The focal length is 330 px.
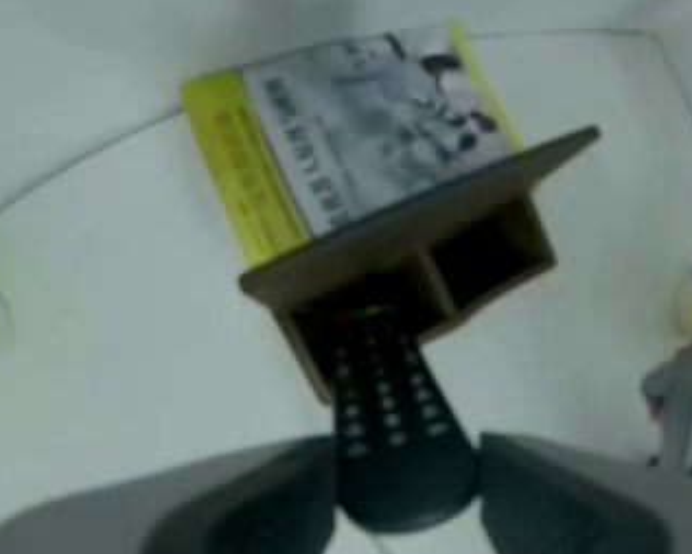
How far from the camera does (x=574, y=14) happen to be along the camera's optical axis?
28.6cm

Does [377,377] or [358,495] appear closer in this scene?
[358,495]

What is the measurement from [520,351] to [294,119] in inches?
11.09

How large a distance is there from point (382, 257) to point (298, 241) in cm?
10.2

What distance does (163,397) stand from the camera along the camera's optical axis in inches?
8.89

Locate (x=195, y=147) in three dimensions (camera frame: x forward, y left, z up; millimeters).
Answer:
(241, 117, 98)

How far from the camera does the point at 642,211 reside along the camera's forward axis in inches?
12.92

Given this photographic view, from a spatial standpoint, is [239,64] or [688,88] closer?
[239,64]

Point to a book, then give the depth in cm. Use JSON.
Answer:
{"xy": [336, 130], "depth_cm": 24.5}

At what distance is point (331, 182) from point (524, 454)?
0.214m

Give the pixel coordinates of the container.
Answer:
[447,246]

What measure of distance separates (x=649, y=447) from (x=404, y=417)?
480mm

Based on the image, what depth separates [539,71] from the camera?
0.311m

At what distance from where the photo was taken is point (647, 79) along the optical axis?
0.362 m

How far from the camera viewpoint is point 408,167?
25.0cm

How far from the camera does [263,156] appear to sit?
0.235m

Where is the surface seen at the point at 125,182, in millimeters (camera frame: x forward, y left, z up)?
(231, 169, 70)

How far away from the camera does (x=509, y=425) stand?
0.887 ft

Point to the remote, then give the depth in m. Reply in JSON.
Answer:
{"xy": [393, 397], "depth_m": 0.109}

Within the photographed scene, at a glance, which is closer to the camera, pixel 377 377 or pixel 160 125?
pixel 377 377
